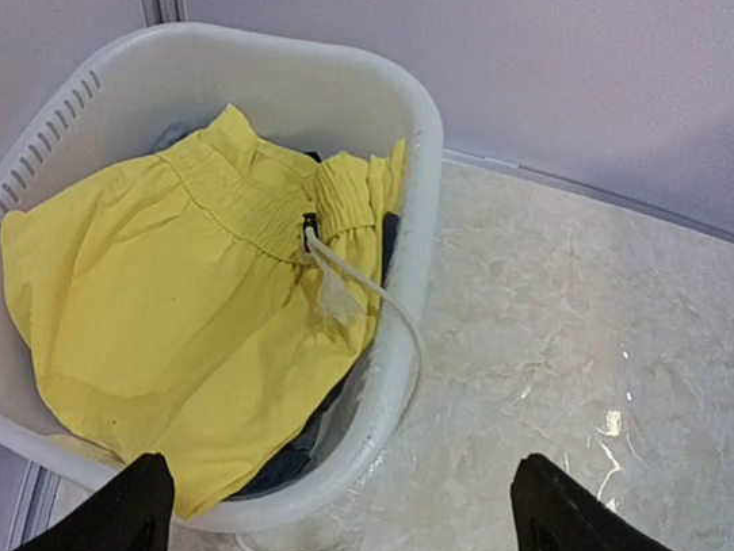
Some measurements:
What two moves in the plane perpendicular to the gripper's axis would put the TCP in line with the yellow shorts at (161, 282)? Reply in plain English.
Go 12.3 cm to the left and 5.9 cm down.
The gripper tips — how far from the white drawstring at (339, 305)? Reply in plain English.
14.3 cm in a straight line.
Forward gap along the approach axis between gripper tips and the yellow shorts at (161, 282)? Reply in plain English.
About 19.7 cm, forward only.
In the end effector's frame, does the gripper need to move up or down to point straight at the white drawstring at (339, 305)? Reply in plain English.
It's down in the gripper's frame.
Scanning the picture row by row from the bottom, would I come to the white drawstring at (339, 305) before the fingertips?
No.
